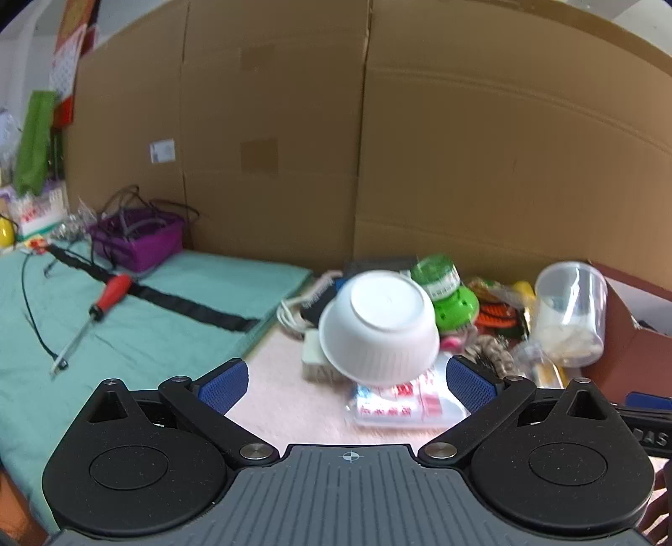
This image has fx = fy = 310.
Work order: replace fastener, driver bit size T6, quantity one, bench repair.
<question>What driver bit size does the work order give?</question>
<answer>The work order gives a driver bit size of T6.</answer>
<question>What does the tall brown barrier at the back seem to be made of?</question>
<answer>It seems to be made of cardboard.</answer>
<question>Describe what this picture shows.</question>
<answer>A black and grey gripper faces a cluttered surface with an upturned bowl, a screwdriver on a teal cloth and various small items in front of a tall brown barrier.</answer>
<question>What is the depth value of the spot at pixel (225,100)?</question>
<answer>0.423 meters</answer>
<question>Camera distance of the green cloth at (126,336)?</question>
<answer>0.325 meters</answer>
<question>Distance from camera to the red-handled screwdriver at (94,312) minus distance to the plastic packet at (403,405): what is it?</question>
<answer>0.092 meters</answer>
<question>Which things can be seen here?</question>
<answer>There is a white bowl, a red-handled screwdriver, a purple basket with cables, a clear plastic container, a green-lidded container, a plastic packet and a black gripper.</answer>
